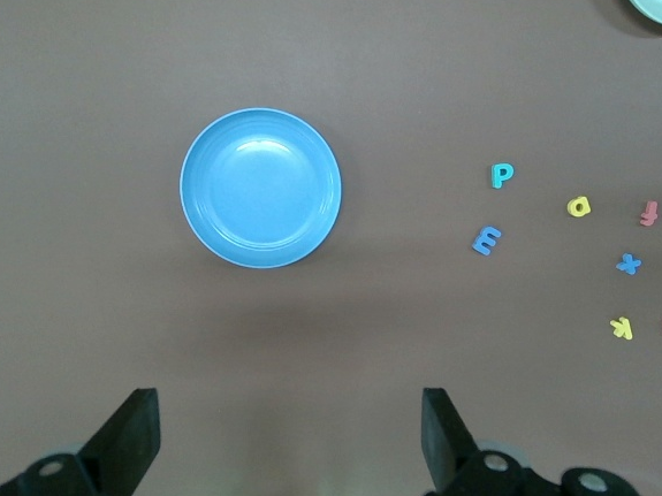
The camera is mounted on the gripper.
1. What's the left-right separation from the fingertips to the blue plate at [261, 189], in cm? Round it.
That's 6cm to the left.
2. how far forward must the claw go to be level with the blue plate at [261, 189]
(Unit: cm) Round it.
The blue plate at [261, 189]: 41cm.
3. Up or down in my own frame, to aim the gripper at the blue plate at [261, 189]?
The gripper should go up.
